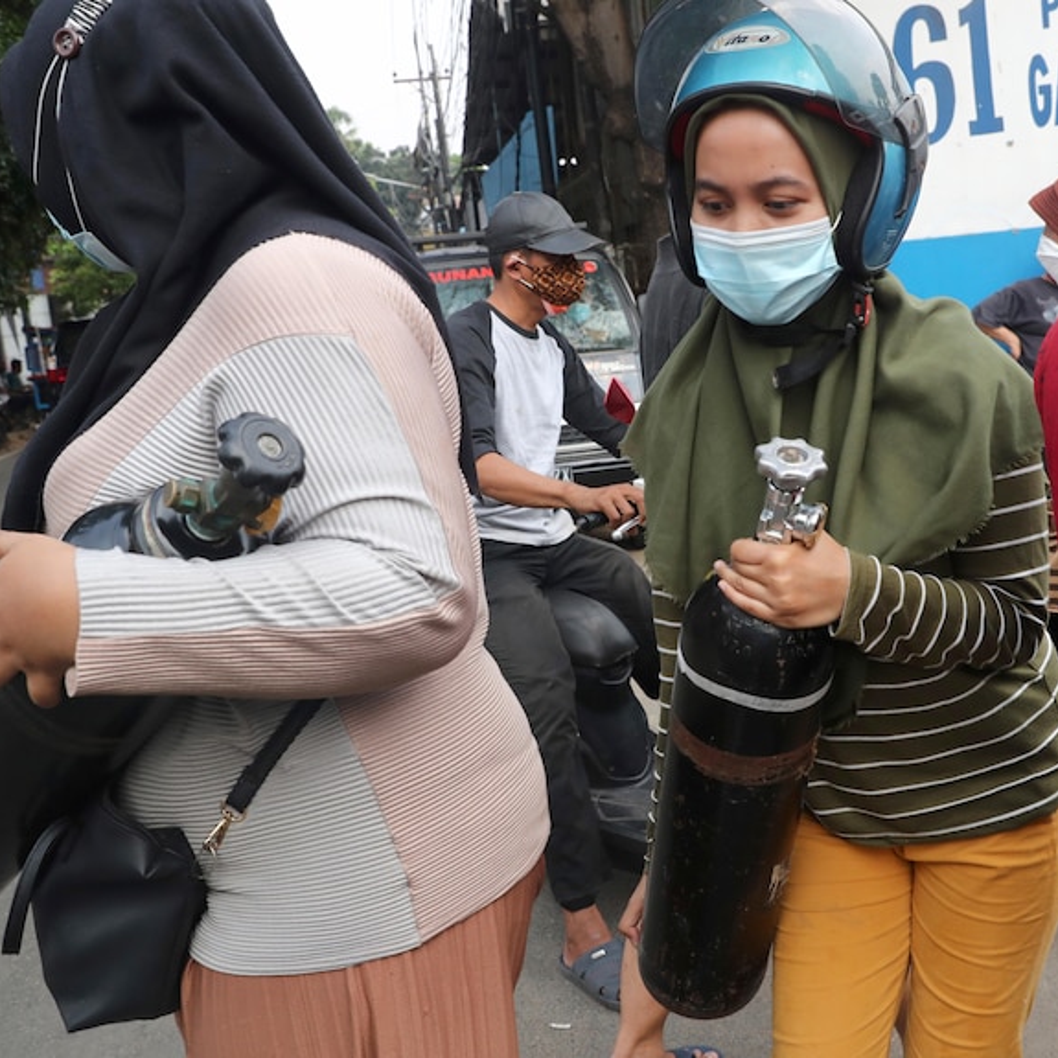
**Of the black baseball cap located at [536, 227] and the black oxygen cylinder located at [733, 775], which has the smaller depth?**
black oxygen cylinder

**Can you see whether the point at [957, 87] or the point at [858, 414] is farther from the camera?**
point at [957, 87]

**Under 110 centimeters from the camera, the blue surgical face mask located at [768, 269]? Return a boolean.**
False

**distance camera the black shoulder bag located at [124, 900]
Measure in cm. Just the number.**
160

**How far is it from the black oxygen cylinder located at [733, 775] over to the black baseball cap located at [536, 227] in cm? Just the number.**
185

**How far into the scene is the point at [188, 69], counting from the camera in cm? Just the number.**
155

**What is the depth value of the point at [965, 424] in cm? Just the number.**
174

